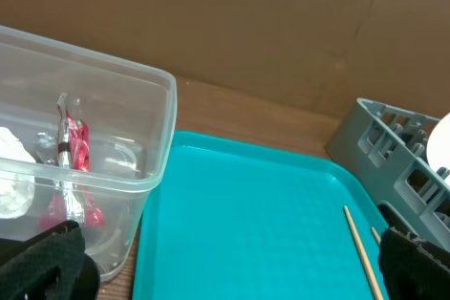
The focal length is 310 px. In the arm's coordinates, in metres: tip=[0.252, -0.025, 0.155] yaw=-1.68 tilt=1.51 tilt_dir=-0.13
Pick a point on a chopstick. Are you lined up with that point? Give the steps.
Chopstick: at (364, 260)
Going straight down, the gripper lands: below the image
Gap right in the image ≈ 0.210 m
Gap up in the image ≈ 0.158 m
Image right, in the arm's axes = (cos(yaw), sin(yaw)) = (cos(-1.68), sin(-1.68)) = (-0.109, -0.994)
Image up, in the arm's axes = (-sin(yaw), cos(yaw)) = (0.994, -0.109)
Move = gap right × image right + gap up × image up = 0.210 × (-0.109, -0.994) + 0.158 × (0.994, -0.109) = (0.134, -0.226) m
New position = tip + move = (0.252, -0.025) + (0.134, -0.226) = (0.386, -0.251) m
Distance to move = √(0.134² + (-0.226)²) = 0.263 m
Lined up (within 0.02 m)? 0.263 ≥ 0.02, so no
